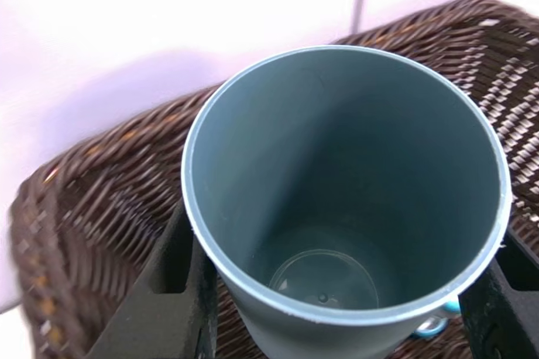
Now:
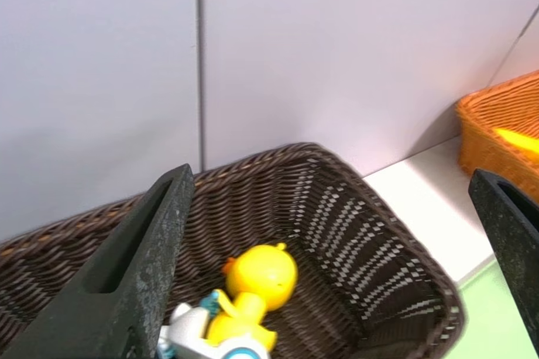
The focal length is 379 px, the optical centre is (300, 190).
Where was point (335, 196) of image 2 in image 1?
[521, 70]
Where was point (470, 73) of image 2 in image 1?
out of view
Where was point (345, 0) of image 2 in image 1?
out of view
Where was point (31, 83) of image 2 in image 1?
out of view
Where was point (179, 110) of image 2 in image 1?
out of view
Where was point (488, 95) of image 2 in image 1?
out of view
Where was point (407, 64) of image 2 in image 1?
out of view
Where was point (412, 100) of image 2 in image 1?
out of view
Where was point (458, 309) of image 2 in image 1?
out of view
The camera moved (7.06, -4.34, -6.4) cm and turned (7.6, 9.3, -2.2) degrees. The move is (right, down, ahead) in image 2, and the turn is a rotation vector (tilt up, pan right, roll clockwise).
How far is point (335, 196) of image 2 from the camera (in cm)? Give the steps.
Match in image 1: (521, 70)
Lens distortion: small
With the camera's turn undone = (521, 70) rotated by (-7.6, -9.3, 2.2) degrees = (443, 137)
Shift in x = 443 - 335 = 108 px
Pixels from centre = 443 - 300 = 143 px
Depth = (focal length · move right - pixels from centre · move ahead) / shift = (379 · 7.06 - 143 · (-6.4)) / 108 = (2675.74 - (-915.2)) / 108 = 3590.94 / 108 = 33.2 cm
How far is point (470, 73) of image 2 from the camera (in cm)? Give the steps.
Match in image 1: out of view, so can't triangulate
Depth by eye ≈ 43.8 cm
